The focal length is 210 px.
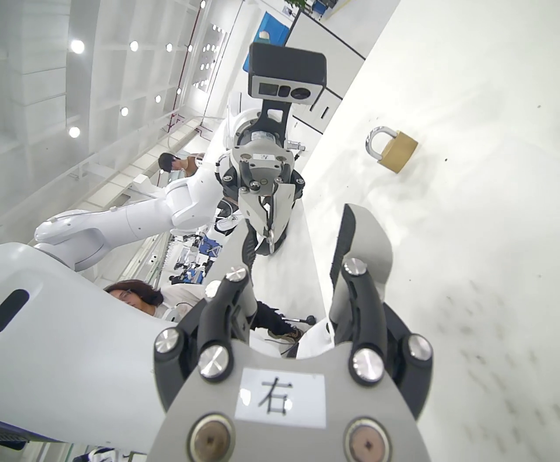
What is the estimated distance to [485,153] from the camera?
171mm

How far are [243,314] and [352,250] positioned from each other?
0.053 meters

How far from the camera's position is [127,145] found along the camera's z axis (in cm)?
468.8

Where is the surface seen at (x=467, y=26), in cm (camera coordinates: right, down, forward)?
(23.5, -23.8, 22.8)

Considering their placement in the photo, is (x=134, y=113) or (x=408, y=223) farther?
(x=134, y=113)

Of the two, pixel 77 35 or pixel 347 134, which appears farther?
pixel 77 35

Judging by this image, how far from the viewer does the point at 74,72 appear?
277.5 centimetres

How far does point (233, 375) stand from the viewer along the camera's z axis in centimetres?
5.4

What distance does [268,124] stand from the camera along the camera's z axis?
0.258 meters

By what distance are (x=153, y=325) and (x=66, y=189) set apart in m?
4.919

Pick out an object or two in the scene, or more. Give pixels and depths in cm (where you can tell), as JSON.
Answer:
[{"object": "key", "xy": [271, 239]}, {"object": "brass padlock", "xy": [392, 148], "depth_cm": 25.3}]

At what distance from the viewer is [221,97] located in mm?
5570

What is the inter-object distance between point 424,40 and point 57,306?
0.710m

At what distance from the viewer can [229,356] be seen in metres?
0.057

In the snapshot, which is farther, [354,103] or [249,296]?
[354,103]

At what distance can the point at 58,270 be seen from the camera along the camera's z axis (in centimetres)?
33.7

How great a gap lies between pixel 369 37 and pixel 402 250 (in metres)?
3.168

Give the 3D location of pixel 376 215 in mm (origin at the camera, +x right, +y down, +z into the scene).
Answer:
(129, -4, 272)
